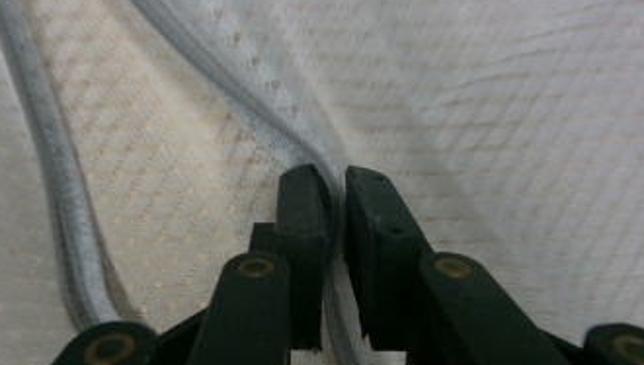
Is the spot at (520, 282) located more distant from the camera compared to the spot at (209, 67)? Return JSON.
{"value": true}

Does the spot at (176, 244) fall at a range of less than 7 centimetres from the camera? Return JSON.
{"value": false}

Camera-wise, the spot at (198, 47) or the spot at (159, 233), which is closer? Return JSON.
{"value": "spot at (198, 47)"}

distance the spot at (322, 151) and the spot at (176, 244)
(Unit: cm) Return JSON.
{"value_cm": 5.5}

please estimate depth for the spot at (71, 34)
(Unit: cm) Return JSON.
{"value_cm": 12.0}

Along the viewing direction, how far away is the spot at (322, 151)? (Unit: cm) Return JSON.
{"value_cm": 11.5}

